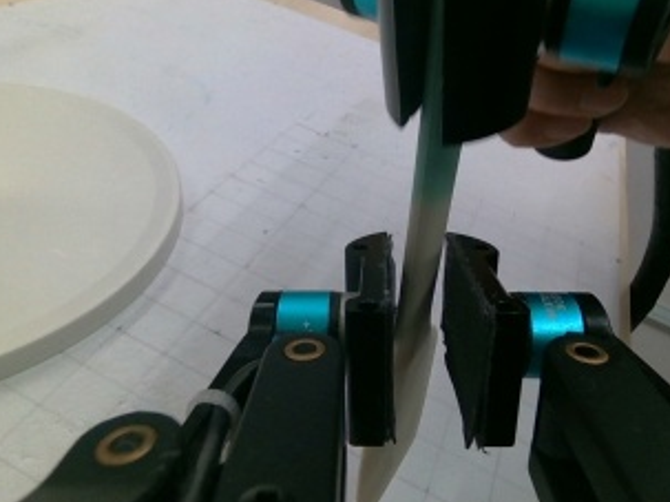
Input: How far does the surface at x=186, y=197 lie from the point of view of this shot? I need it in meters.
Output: about 0.273 meters
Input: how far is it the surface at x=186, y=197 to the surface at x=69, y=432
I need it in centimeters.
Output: about 13.5 centimeters
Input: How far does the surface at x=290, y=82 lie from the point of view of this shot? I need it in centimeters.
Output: about 38.9 centimeters
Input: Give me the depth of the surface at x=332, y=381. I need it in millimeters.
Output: about 61 millimeters
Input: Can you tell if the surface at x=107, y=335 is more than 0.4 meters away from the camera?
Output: no
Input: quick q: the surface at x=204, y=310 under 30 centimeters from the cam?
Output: yes
